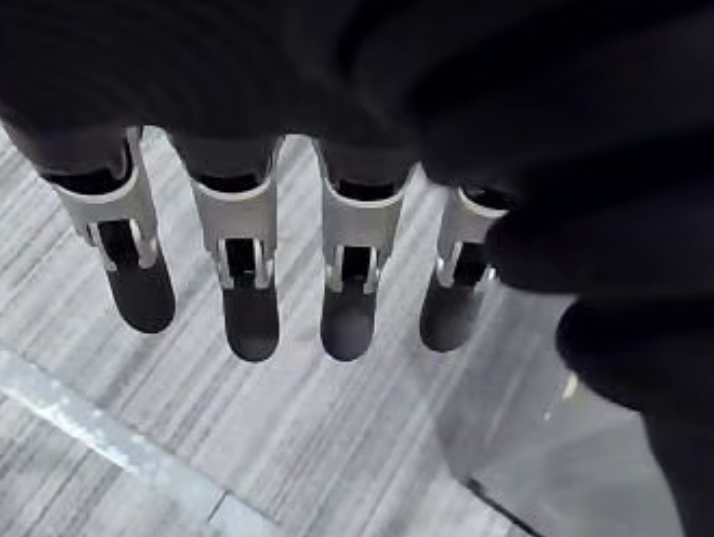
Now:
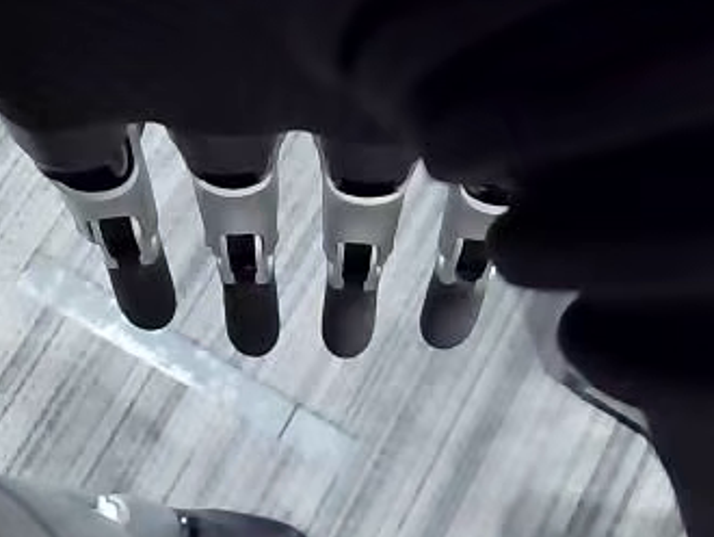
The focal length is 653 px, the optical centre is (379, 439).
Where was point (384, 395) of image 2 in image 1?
[307, 487]
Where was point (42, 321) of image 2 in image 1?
out of view
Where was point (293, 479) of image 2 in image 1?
out of view
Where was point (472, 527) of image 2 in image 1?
out of view
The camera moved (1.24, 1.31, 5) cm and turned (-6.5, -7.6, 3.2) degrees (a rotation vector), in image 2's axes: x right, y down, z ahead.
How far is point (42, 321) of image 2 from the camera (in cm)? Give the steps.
Match in image 1: out of view, so can't triangulate
Depth by eye: about 50.6 cm
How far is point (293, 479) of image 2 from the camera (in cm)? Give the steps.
Match in image 1: out of view, so can't triangulate
Depth by eye: about 51.9 cm
